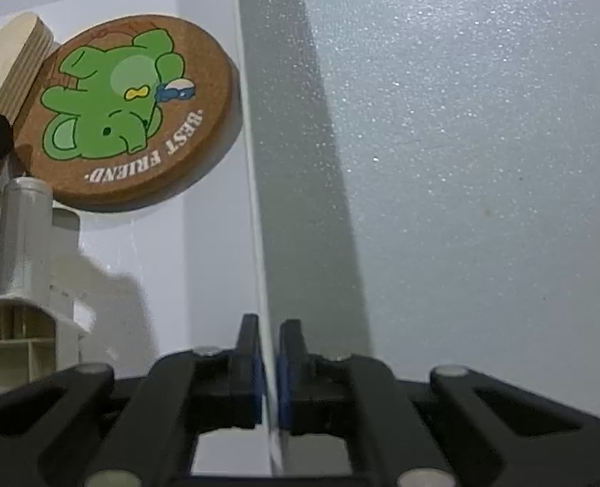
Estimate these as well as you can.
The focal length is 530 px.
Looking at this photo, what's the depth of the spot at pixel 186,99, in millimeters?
199 millimeters

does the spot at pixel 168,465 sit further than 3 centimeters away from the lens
yes

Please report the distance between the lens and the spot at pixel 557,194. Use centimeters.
18.7 centimeters

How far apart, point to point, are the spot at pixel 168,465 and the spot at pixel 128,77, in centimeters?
18.3 centimeters

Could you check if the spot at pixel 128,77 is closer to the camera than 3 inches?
no

